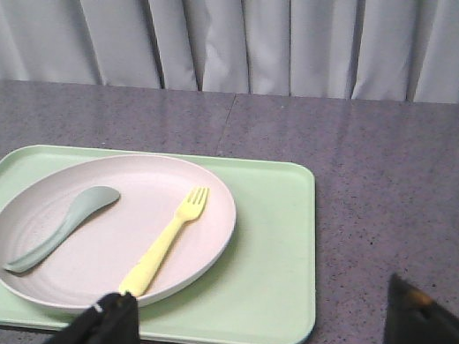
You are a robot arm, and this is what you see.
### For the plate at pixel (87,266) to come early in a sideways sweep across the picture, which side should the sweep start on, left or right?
left

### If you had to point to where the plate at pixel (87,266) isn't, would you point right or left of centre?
right

